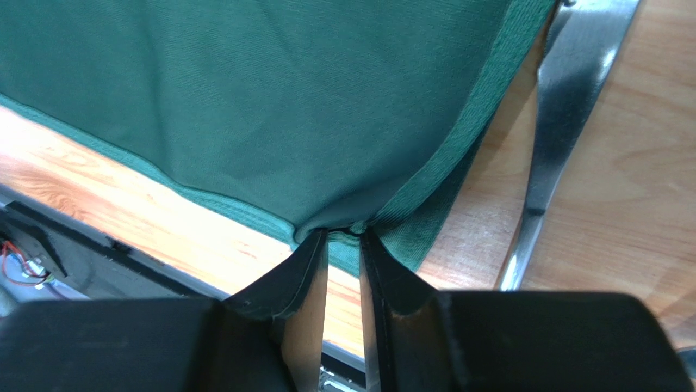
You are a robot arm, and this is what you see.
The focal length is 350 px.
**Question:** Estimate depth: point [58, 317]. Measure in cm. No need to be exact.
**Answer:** 3

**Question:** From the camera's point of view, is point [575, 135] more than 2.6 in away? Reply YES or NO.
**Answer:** YES.

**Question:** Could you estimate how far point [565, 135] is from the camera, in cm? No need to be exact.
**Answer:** 9

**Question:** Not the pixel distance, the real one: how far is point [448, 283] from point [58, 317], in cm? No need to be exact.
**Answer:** 14

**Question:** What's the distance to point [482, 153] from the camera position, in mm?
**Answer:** 108

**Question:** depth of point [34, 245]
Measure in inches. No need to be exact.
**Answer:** 14

